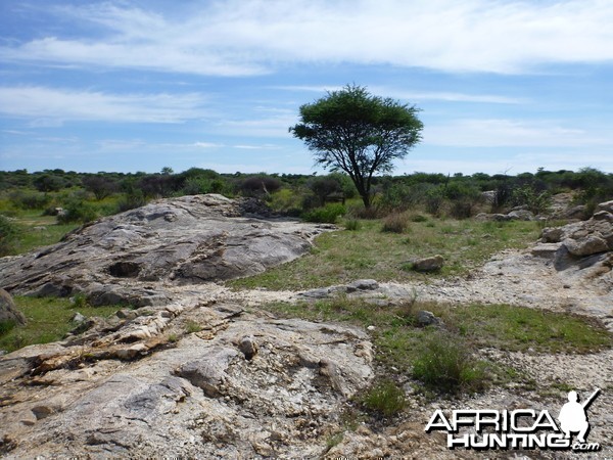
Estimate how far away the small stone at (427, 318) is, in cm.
754.7
